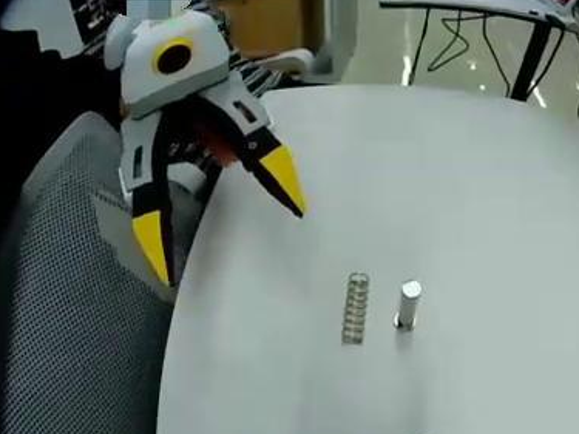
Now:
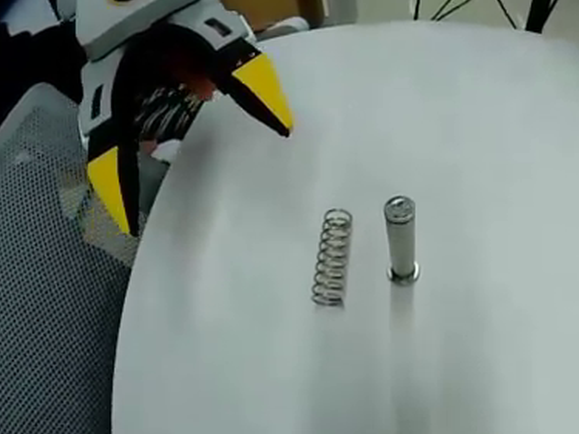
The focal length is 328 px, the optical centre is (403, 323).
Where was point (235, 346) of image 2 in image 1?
[280, 373]
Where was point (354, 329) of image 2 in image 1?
[368, 361]
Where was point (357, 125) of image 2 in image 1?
[371, 200]
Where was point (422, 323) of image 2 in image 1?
[418, 363]
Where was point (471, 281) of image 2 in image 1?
[453, 335]
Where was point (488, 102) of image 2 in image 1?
[475, 183]
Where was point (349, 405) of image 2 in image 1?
[367, 418]
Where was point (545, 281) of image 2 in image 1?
[506, 335]
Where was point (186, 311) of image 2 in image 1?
[235, 342]
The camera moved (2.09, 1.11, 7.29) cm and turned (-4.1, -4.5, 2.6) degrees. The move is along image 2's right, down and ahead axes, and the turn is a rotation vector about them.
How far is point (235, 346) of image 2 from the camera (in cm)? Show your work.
In image 1: (280, 373)
Lens distortion: too large to triangulate
Estimated depth: about 16.1 cm
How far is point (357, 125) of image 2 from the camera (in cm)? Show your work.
In image 1: (371, 200)
Lens distortion: too large to triangulate
Estimated depth: about 20.5 cm
